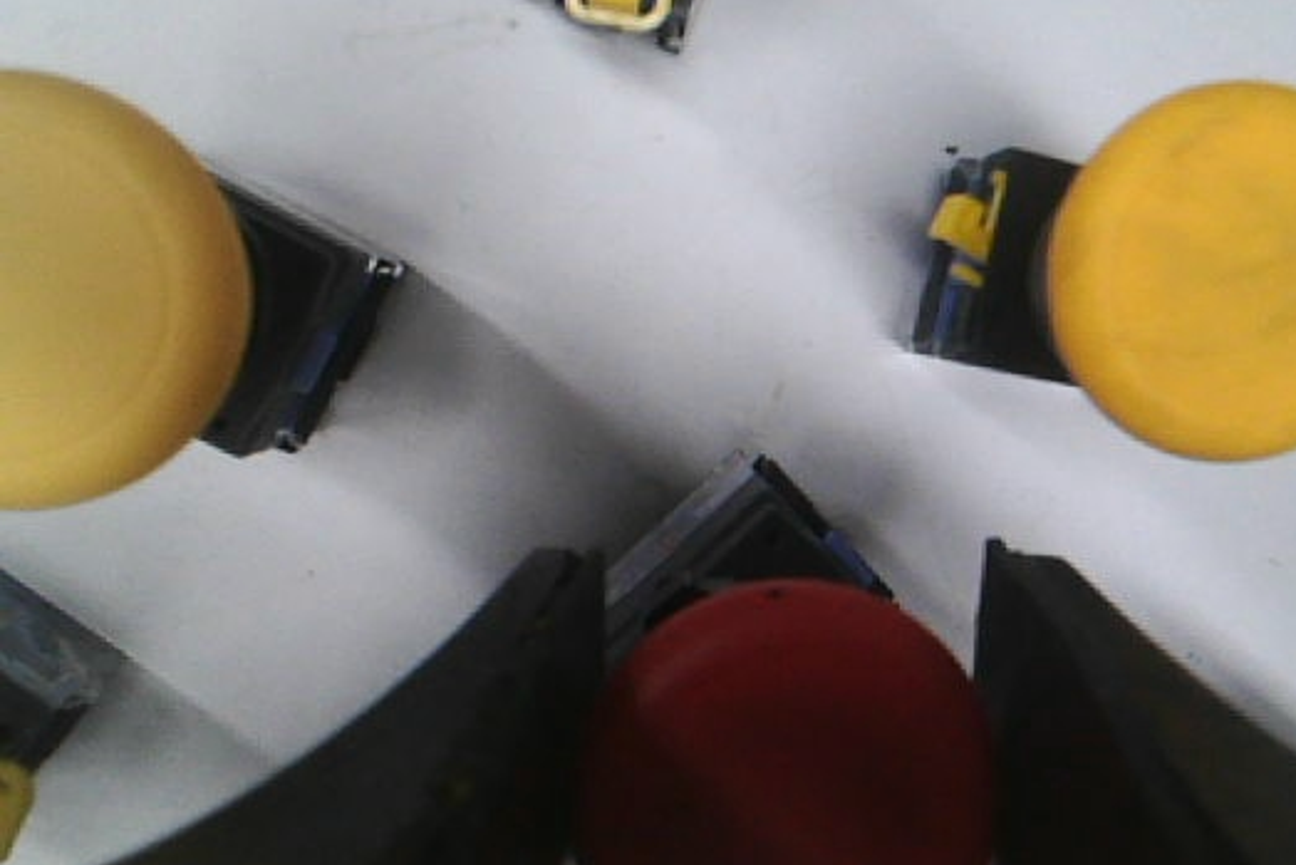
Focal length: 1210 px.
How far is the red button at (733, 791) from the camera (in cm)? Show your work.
Actual size ≈ 3.8 cm
Edge pixels: (583, 791), (989, 791)
Size in pixels = 989 − 583 = 406 px
Distance from the camera = focal length × actual size / size in pixels = 1210 × 3.8 / 406 = 11.3 cm
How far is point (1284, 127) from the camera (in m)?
0.120
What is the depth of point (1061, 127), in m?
0.195
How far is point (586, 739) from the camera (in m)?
0.114
